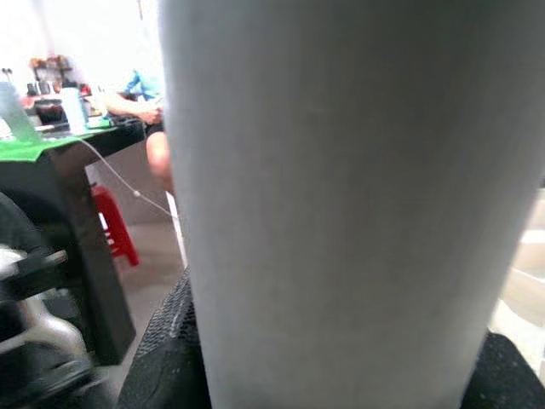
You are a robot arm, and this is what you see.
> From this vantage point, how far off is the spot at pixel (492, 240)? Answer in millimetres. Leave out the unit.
51
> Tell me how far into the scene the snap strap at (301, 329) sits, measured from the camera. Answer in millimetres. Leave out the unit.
not in this picture
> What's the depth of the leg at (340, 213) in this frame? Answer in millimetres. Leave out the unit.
46
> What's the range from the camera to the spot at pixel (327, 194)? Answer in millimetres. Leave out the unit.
45
